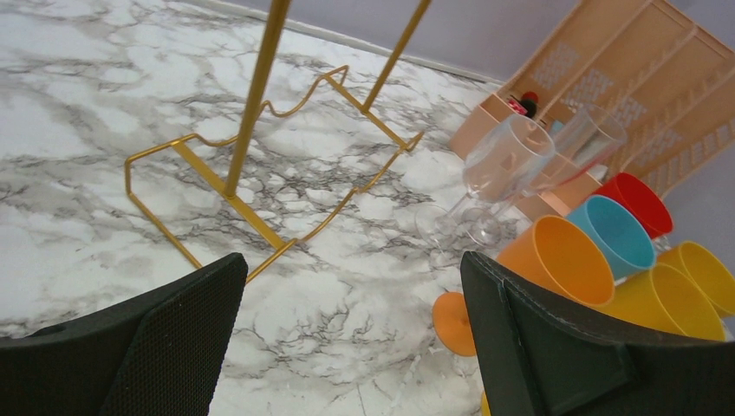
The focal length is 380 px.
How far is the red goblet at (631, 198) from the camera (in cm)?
42.3
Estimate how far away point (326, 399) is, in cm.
33.1
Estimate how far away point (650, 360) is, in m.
0.051
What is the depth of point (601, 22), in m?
0.659
